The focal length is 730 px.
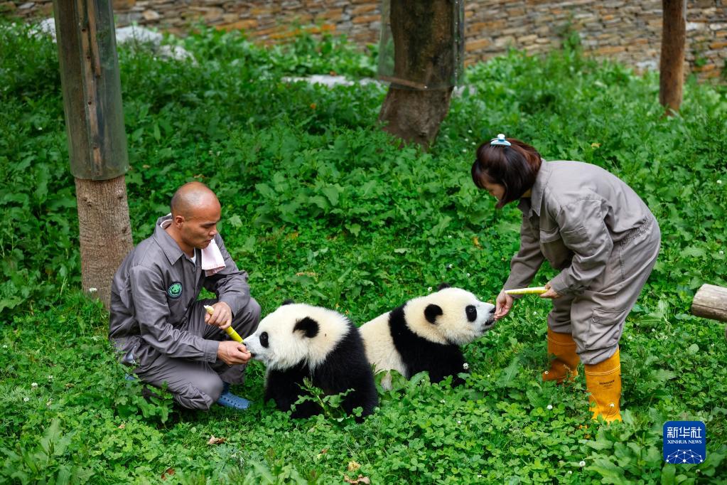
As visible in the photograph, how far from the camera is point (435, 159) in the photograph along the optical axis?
7.12 metres

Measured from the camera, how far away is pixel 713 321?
5.07m

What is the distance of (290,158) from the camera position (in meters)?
6.71

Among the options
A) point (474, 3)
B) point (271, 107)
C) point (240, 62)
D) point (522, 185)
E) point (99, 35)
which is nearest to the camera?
point (522, 185)

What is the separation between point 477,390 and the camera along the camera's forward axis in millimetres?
4262

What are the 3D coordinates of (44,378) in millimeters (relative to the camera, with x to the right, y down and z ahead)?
(-1974, 842, 4520)

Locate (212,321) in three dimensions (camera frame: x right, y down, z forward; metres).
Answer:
(-0.86, 0.45, 4.16)

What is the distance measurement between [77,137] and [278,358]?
212 centimetres

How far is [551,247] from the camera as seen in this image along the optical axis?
3918 millimetres

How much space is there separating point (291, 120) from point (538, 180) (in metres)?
4.25

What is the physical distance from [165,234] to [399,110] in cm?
377

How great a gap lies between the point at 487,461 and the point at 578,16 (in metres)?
10.8

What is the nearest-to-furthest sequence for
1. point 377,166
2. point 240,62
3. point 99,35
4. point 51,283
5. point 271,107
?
point 99,35 < point 51,283 < point 377,166 < point 271,107 < point 240,62

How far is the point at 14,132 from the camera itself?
663cm

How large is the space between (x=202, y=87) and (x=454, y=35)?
3.07 meters

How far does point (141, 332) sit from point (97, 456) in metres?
0.73

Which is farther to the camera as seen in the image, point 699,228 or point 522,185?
point 699,228

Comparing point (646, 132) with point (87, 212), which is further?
point (646, 132)

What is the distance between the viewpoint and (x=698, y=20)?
12469mm

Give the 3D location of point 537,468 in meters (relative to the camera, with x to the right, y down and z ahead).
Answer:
(0.86, 1.11, 3.60)

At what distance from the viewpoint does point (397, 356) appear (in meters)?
4.51

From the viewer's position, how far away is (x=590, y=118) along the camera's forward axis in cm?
782

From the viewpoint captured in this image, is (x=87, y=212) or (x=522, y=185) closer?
(x=522, y=185)
